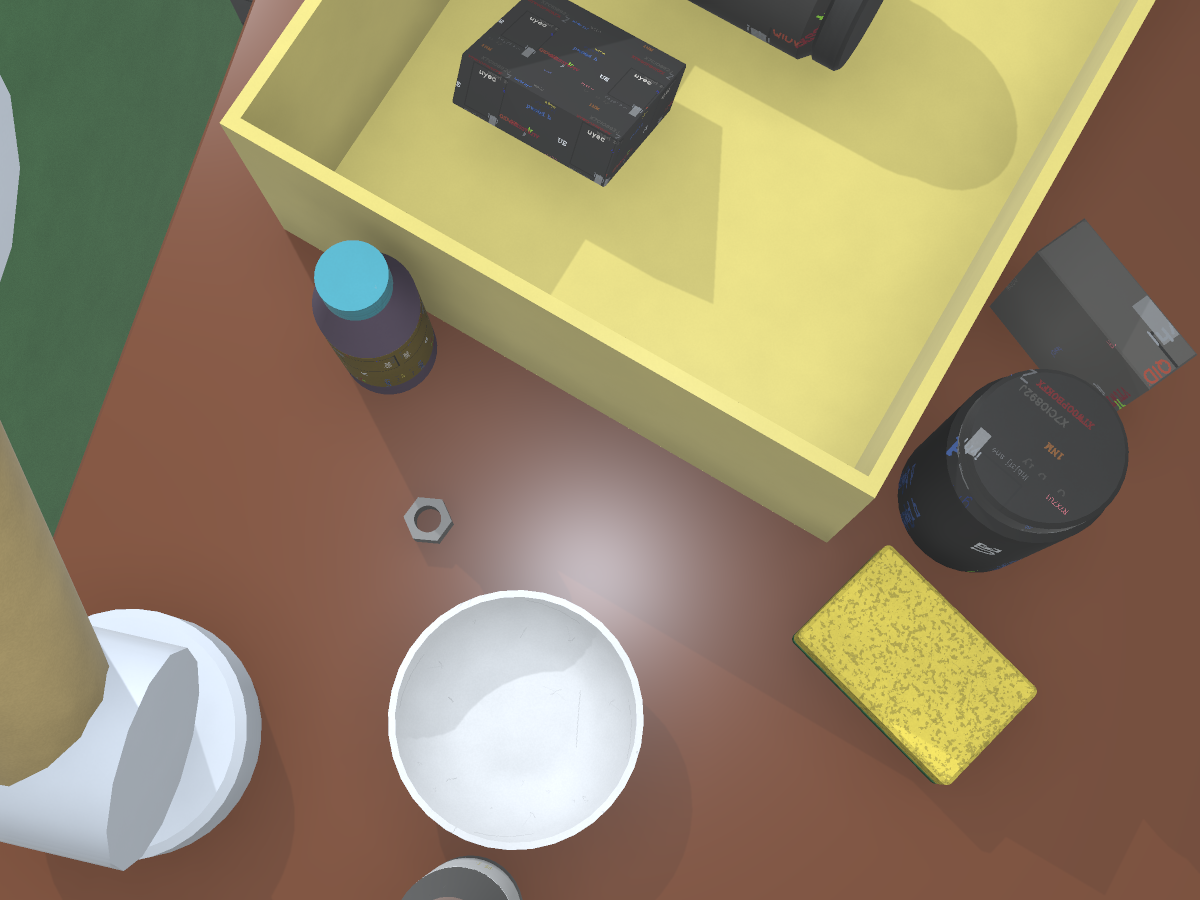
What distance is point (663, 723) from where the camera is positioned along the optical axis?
64.7 centimetres

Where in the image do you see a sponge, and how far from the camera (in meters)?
[914,666], 0.628 meters

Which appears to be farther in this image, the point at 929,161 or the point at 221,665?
the point at 929,161

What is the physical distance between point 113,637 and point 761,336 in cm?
32.3

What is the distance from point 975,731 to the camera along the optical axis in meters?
0.622

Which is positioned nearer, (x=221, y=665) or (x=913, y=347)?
(x=221, y=665)

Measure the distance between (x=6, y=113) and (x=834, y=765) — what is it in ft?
1.499

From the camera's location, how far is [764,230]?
2.271 ft

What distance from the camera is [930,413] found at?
2.220 feet

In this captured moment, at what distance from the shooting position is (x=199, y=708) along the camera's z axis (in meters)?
0.615

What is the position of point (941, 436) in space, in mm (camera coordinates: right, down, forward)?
(139, -6, 586)

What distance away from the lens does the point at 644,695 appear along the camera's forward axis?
65.0cm

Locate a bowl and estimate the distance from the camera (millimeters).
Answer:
(515, 720), 644 millimeters

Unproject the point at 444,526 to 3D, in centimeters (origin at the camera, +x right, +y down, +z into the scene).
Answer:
(-7.1, 3.5, 65.6)

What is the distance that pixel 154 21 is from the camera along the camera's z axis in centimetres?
131.0

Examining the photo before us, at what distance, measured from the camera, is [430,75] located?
709 millimetres

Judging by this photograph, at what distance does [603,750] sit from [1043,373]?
247 millimetres

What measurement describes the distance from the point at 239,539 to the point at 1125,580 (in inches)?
16.10

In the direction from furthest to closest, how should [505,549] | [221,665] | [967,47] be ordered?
[967,47] → [505,549] → [221,665]
